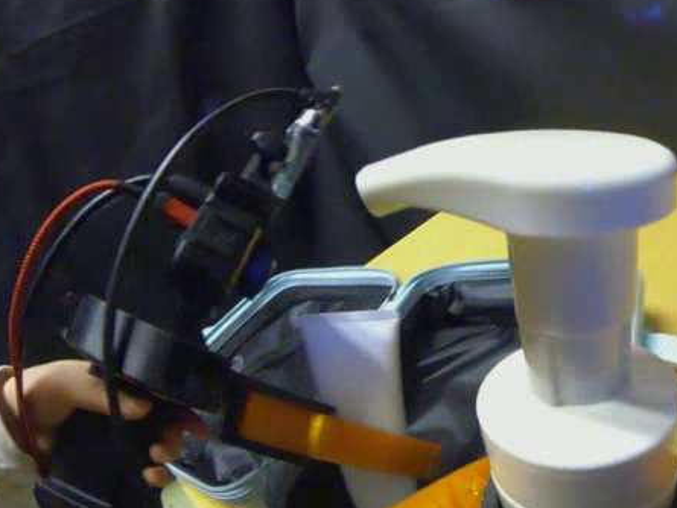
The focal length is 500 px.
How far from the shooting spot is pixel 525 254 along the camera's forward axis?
0.07 metres

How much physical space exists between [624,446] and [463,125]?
2.728 feet

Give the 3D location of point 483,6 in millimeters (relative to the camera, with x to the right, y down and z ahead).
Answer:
(181, -439, 649)

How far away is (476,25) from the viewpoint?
0.68 metres

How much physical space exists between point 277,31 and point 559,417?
44.05 inches

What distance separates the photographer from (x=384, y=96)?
0.93 metres

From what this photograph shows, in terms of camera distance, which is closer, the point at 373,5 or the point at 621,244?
the point at 621,244

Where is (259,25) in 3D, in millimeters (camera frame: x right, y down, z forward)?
(-243, -554, 993)

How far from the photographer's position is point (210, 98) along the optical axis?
3.439 ft

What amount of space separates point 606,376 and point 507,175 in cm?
4.9

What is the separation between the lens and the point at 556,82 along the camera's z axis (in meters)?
0.64

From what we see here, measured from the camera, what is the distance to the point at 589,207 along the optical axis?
60 millimetres

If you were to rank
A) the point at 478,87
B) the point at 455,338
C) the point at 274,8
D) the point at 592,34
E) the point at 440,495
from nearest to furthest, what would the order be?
the point at 440,495, the point at 455,338, the point at 592,34, the point at 478,87, the point at 274,8

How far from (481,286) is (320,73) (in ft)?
2.56

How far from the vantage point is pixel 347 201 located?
1.18 m

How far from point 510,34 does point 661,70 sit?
24.6cm

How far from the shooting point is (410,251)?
2.466 ft

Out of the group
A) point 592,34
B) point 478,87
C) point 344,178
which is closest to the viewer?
point 592,34

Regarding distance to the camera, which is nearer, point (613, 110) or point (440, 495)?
point (440, 495)

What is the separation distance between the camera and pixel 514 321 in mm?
456

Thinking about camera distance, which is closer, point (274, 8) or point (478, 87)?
point (478, 87)

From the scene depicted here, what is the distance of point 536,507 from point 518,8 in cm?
73.3

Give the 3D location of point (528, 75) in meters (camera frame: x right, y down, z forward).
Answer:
(0.271, -0.319, 0.665)
